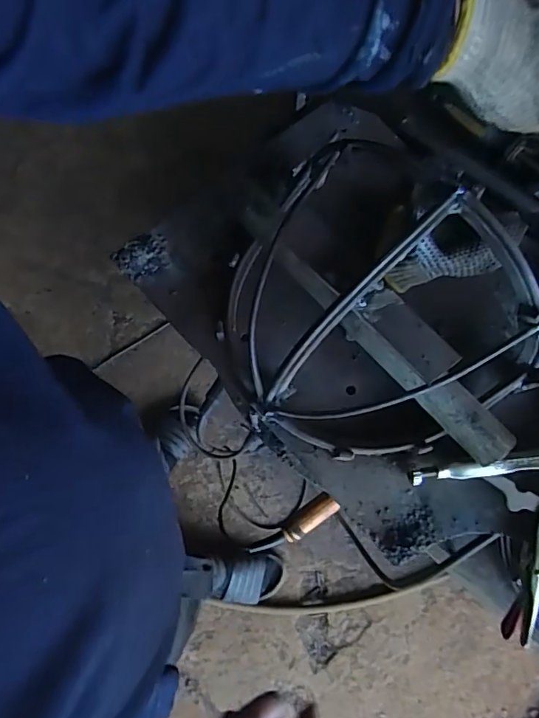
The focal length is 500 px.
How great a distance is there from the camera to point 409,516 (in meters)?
0.381

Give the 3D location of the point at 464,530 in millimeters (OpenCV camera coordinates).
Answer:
(149, 131, 380)

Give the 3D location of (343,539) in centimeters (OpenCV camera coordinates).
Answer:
(17.5, 42.5, 117.7)

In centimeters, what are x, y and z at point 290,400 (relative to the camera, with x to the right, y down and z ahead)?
(1.7, 3.3, 40.3)

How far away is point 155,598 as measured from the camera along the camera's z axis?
280mm

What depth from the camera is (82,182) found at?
4.243ft

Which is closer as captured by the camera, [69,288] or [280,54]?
[280,54]

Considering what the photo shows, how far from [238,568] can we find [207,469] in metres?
0.236

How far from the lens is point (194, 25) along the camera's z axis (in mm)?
238

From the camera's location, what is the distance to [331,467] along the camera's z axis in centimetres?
38.8

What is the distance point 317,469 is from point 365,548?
85.5 centimetres

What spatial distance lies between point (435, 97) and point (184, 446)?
92.7 cm

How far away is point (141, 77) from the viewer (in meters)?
0.254

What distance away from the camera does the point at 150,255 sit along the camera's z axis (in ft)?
1.413

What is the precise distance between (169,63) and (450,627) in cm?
126.8

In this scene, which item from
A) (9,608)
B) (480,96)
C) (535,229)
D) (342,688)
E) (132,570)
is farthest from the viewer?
(342,688)

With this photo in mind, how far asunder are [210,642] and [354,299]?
108.4cm

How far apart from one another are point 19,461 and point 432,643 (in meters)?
1.193

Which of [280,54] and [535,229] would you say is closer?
[280,54]

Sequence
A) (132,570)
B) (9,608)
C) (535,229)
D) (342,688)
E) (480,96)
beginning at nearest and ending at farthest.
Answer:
(9,608) → (132,570) → (480,96) → (535,229) → (342,688)

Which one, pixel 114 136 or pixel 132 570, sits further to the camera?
pixel 114 136

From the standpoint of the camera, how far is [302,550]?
118.8cm

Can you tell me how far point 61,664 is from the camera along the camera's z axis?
0.213 meters
